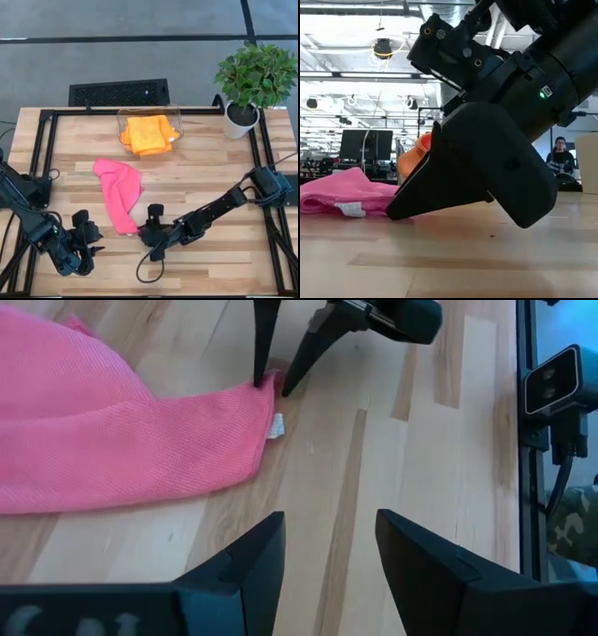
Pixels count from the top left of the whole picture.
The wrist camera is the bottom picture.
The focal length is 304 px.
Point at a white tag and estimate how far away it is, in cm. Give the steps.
Location: (277, 426)
Endpoints: (274, 438), (282, 414)
Apparent span = sqrt((282 - 274)^2 + (438 - 414)^2) = 25 px
Actual span: about 1.9 cm
Distance from the camera = focal length * actual span / apparent span = 304 * 1.9 / 25 = 23.1 cm
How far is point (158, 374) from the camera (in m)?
0.24
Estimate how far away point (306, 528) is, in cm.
21.1
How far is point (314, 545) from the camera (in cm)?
20.8
